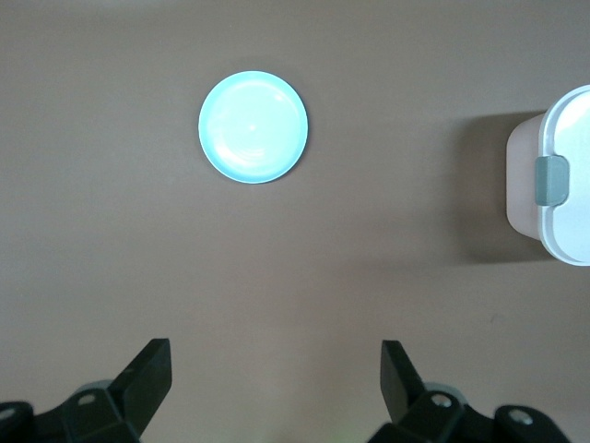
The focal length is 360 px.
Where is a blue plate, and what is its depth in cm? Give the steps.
Pixel: (253, 119)
Edge pixels: (253, 71), (253, 183)
Apparent size = 183 - 71 = 112 px
Physical size ≈ 18.6 cm
Depth = focal length × physical size / apparent size = 360 × 18.6 / 112 = 59.8 cm
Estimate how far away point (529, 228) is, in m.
0.55
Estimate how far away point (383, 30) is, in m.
0.59
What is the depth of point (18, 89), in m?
0.62
